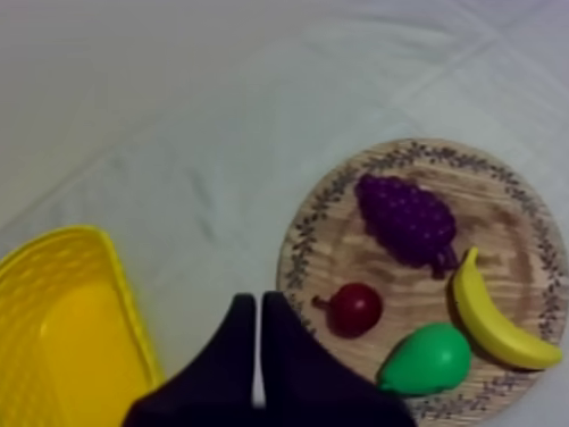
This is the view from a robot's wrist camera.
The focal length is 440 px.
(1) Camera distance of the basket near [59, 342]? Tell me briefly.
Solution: About 45.4 centimeters.
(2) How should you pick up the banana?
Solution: Close your fingers gently across the narrow width of its middle, then lift it straight up.
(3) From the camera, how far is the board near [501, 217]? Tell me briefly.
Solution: Somewhere near 45.9 centimeters.
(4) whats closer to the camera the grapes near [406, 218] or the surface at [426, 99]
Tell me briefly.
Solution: The grapes near [406, 218] is the nearer one.
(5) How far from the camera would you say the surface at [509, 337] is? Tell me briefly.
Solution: 36.7 centimeters from the camera.
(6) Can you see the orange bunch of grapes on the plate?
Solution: There is a bunch of grapes on the plate, but it is purple, not orange.
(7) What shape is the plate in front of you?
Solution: Round and flat
